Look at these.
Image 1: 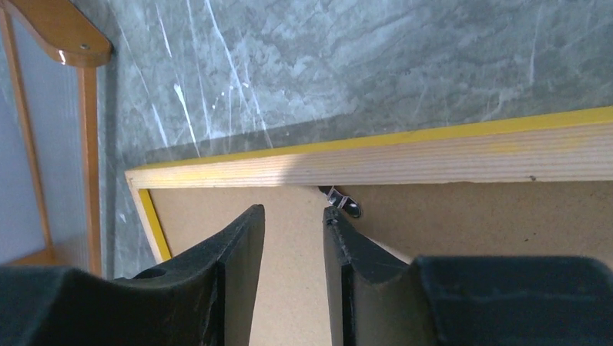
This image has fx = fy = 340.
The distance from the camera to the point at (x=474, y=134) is 10.0 cm.
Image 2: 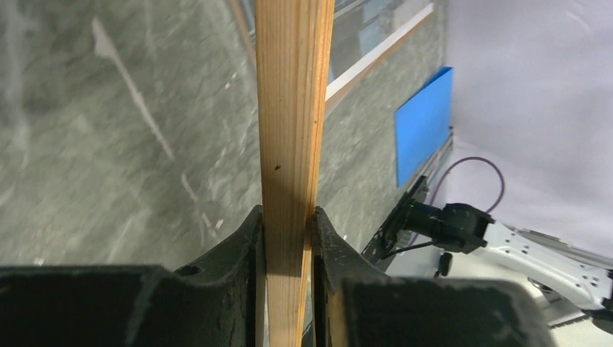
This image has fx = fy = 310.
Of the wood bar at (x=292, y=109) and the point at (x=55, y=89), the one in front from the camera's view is the wood bar at (x=292, y=109).
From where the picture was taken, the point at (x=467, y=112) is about 74.7 cm away.
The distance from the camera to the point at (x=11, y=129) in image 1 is 52.7 cm.
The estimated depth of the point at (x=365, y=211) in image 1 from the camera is 14.6 cm.
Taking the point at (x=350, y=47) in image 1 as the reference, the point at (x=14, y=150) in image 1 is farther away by 39.9 cm.
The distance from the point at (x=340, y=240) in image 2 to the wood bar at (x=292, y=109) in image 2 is 4.4 cm.
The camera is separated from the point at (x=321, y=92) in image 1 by 14.8 cm.
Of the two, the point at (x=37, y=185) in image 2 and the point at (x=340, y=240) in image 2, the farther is the point at (x=37, y=185) in image 2.
